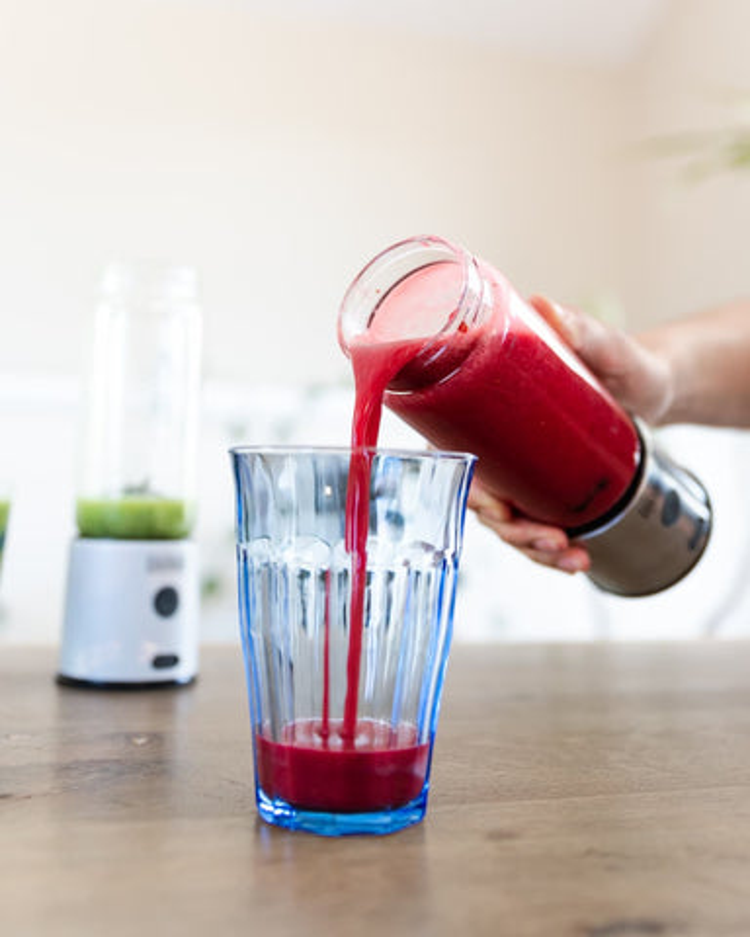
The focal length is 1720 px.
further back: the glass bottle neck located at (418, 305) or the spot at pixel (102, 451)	the spot at pixel (102, 451)
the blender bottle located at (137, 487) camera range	902 millimetres
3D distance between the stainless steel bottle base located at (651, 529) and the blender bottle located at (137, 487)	269 millimetres
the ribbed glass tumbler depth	580 millimetres
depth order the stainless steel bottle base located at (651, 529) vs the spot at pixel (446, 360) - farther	the stainless steel bottle base located at (651, 529)
